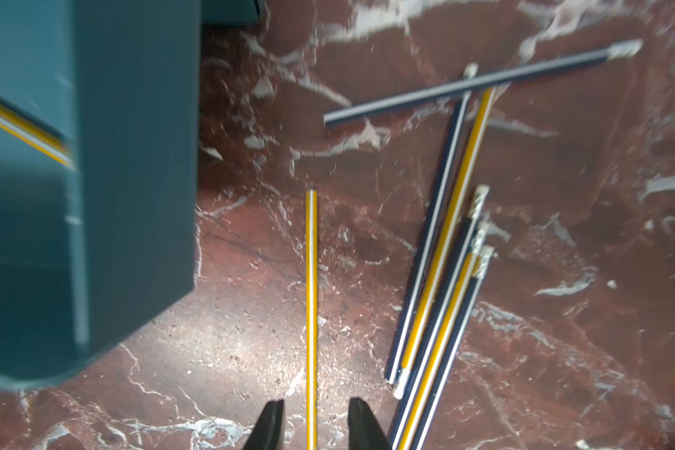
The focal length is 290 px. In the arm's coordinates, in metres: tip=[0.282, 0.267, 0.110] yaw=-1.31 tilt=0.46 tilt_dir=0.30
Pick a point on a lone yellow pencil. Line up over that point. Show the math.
Lone yellow pencil: pixel (312, 330)
Spot straight below the gripper: (319, 332)
Offset right in the image ≈ -0.005 m
Offset up in the image ≈ 0.001 m
Image right, in the arm's axes = (cos(yaw), sin(yaw)) = (cos(-1.31), sin(-1.31)) = (0.258, -0.966)
Image up, in the arm's axes = (-sin(yaw), cos(yaw)) = (0.966, 0.258)
Move = offset right · image right + offset up · image up = -0.005 · (0.258, -0.966) + 0.001 · (0.966, 0.258) = (0.000, 0.005) m
Target = tip + move = (0.282, 0.267) + (0.000, 0.005) = (0.282, 0.272) m
Distance to move = √(0.000² + 0.005²) = 0.005 m
Already lined up (within 0.02 m)? 0.005 < 0.02, so yes
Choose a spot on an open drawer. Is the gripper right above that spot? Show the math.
Open drawer: pixel (133, 176)
Spot straight below the gripper: (319, 332)
Offset right in the image ≈ -0.048 m
Offset up in the image ≈ 0.069 m
Image right, in the arm's axes = (cos(yaw), sin(yaw)) = (cos(-1.31), sin(-1.31)) = (0.258, -0.966)
Image up, in the arm's axes = (-sin(yaw), cos(yaw)) = (0.966, 0.258)
Move = offset right · image right + offset up · image up = -0.048 · (0.258, -0.966) + 0.069 · (0.966, 0.258) = (0.054, 0.064) m
Target = tip + move = (0.282, 0.267) + (0.054, 0.064) = (0.336, 0.331) m
Distance to move = √(0.054² + 0.064²) = 0.084 m
Lined up (within 0.02 m)? 0.084 ≥ 0.02, so no
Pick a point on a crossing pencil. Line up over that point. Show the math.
Crossing pencil: pixel (481, 83)
Spot straight below the gripper: (319, 332)
Offset right in the image ≈ 0.097 m
Offset up in the image ≈ 0.145 m
Image right, in the arm's axes = (cos(yaw), sin(yaw)) = (cos(-1.31), sin(-1.31)) = (0.258, -0.966)
Image up, in the arm's axes = (-sin(yaw), cos(yaw)) = (0.966, 0.258)
Move = offset right · image right + offset up · image up = 0.097 · (0.258, -0.966) + 0.145 · (0.966, 0.258) = (0.165, -0.056) m
Target = tip + move = (0.282, 0.267) + (0.165, -0.056) = (0.447, 0.211) m
Distance to move = √(0.165² + (-0.056)²) = 0.174 m
Already lined up (within 0.02 m)? 0.174 ≥ 0.02, so no
